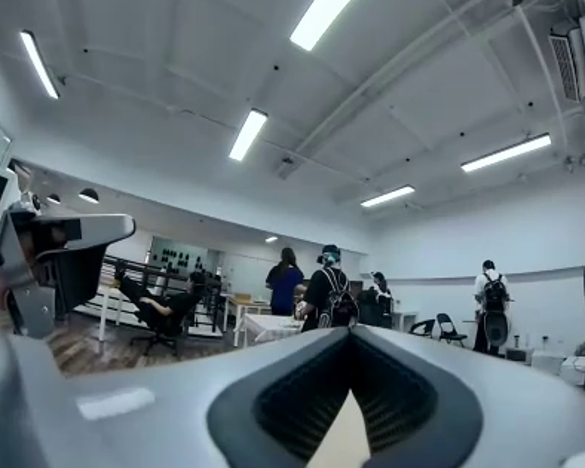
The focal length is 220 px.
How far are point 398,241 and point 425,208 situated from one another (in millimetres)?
1072

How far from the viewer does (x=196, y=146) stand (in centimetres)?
424.4

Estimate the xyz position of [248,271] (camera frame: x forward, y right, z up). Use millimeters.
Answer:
(7416, -1426, -1196)

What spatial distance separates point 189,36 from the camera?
224.1 centimetres

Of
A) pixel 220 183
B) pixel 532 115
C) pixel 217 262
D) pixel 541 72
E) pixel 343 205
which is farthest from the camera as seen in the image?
pixel 217 262

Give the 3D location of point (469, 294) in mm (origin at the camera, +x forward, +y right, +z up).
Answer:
(3372, 3308, -1267)

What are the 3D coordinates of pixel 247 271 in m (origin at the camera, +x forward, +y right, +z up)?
(7.396, -1.470, -1.193)

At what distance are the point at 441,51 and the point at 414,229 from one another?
156.43 inches

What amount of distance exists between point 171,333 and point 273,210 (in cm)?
294.6

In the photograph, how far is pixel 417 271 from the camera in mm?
4498

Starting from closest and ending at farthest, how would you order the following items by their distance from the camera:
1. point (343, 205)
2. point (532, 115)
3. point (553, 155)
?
point (532, 115) → point (553, 155) → point (343, 205)

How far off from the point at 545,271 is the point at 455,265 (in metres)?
1.730

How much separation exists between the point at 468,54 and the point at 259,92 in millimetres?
2791

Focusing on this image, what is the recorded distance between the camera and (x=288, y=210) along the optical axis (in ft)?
16.431

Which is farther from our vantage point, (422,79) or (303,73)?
(303,73)

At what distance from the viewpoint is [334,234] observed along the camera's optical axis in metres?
5.462

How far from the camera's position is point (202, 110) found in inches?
140.29

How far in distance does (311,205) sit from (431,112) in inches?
132.21

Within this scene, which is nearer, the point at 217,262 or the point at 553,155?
the point at 553,155

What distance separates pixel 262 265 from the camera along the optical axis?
24.813ft

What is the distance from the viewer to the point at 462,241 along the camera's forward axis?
3603mm

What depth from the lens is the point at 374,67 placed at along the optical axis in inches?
82.70

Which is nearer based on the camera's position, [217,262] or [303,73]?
[303,73]
